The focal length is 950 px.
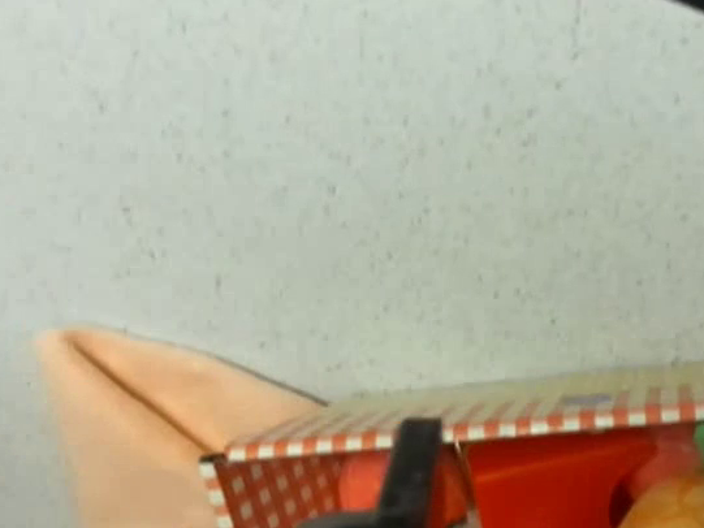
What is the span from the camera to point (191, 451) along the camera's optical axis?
446 millimetres

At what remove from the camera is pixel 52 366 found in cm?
45.5

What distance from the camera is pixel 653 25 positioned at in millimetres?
354

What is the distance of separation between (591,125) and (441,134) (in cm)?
6.0

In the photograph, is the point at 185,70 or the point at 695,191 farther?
the point at 185,70

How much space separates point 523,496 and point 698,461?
0.217ft

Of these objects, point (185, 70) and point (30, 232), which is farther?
point (30, 232)

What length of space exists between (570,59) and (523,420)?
0.147 metres

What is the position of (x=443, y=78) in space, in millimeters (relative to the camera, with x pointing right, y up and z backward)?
(37, 73, -384)

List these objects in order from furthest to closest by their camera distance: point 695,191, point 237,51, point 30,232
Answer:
point 30,232 > point 237,51 > point 695,191

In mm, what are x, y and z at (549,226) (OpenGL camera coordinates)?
(81, 15, -386)

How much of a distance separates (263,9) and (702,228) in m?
0.195

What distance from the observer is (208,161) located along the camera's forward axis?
0.423 metres

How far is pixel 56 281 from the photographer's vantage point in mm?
461

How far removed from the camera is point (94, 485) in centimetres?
46.1

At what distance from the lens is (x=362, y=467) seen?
1.240 ft

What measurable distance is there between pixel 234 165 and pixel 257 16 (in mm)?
62

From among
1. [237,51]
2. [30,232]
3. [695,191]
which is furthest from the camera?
[30,232]

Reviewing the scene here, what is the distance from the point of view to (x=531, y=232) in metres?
0.389

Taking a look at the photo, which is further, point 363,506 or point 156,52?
point 156,52

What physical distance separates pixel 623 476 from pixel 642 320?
7.4 cm

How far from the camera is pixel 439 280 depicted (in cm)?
40.7

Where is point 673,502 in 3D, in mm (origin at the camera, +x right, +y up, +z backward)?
(104, -78, -295)
